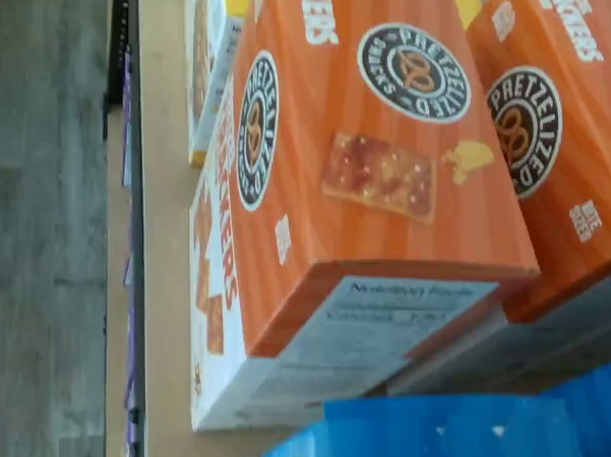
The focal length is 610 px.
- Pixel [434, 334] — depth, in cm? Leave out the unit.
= 21.6
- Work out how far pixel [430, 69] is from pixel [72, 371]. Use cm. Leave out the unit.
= 95.9
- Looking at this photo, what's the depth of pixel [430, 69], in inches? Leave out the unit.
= 8.0
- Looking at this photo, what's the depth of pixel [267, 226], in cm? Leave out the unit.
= 19.7
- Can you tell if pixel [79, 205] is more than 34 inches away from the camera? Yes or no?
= Yes
